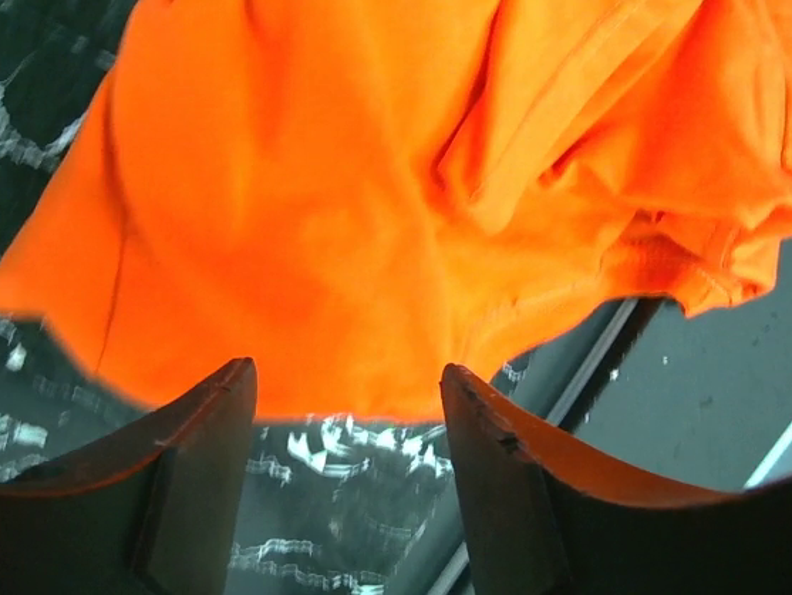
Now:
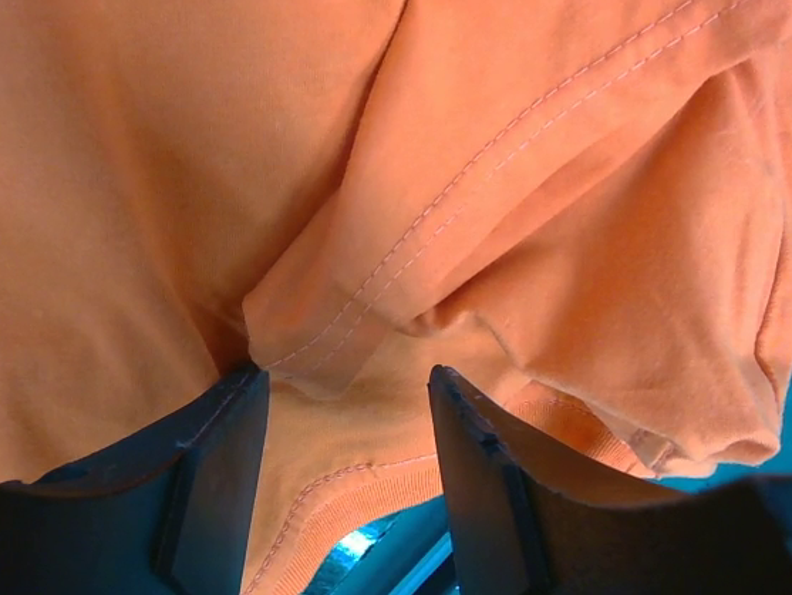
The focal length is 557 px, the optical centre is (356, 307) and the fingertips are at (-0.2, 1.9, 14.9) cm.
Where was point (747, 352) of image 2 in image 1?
[774, 161]
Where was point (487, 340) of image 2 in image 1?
[591, 180]
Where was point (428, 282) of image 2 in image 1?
[543, 151]
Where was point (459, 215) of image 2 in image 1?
[559, 99]
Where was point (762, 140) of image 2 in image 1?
[757, 20]
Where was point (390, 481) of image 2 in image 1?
[529, 317]
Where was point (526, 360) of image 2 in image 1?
[620, 188]
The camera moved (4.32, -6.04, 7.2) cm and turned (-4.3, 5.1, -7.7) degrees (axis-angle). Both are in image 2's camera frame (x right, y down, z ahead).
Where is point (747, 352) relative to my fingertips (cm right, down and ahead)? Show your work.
Match in image 1: (774, 161)
Lens distortion: small
Corrected for the turn = (774, 161) rotated by (4.3, -5.1, 7.7) degrees = (725, 178)
Parallax in y = 178 − 352 = -174 px
Pixels from centre = 178 − 307 = -129 px
Depth = (focal length × move down − pixels from centre × move ahead) ÷ parallax = (557 × (-6.04) − (-129) × 7.2) ÷ (-174) = (-3364.28 − (-928.8)) ÷ (-174) = -2435.48 ÷ (-174) = 14.0 cm
Right of the camera ≈ 10.0 cm
Down from the camera ≈ 1.2 cm
From the fingertips = (right, down, depth) − fingertips = (10.0, 1.2, 14.0) − (-0.2, 1.9, 14.9) = (10.2, -0.7, -0.9) cm
Between the fingers? no
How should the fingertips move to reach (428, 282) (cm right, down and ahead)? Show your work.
Match in image 1: (543, 151)
Lens distortion: small
Corrected for the turn = (543, 151) rotated by (4.3, -5.1, 7.7) degrees = (515, 133)
Parallax in y = 133 − 282 = -149 px
Pixels from centre = 133 − 307 = -174 px
Depth = (focal length × move down − pixels from centre × move ahead) ÷ parallax = (557 × (-6.04) − (-174) × 7.2) ÷ (-149) = (-3364.28 − (-1252.8)) ÷ (-149) = -2111.48 ÷ (-149) = 14.2 cm
Right of the camera = (x − centre x) × depth ÷ focal length = (428 − 356) × 14.2 ÷ 557 = 1.8 cm
Down from the camera = (y − centre y) × depth ÷ focal length = (282 − 307) × 14.2 ÷ 557 = -0.6 cm
From the fingertips = (right, down, depth) − fingertips = (1.8, -0.6, 14.2) − (-0.2, 1.9, 14.9) = (2.0, -2.5, -0.7) cm
Between the fingers? no
